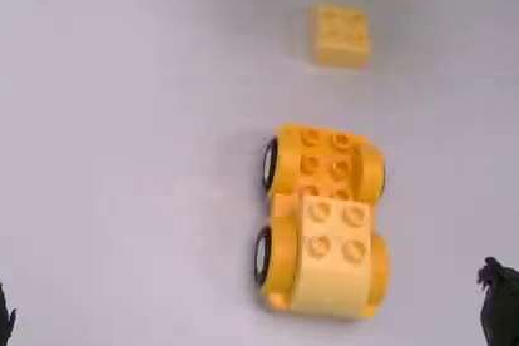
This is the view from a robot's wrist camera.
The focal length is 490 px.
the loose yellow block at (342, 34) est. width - 37 millimeters.
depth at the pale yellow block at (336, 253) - 216 millimeters.
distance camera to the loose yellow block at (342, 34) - 309 millimeters.
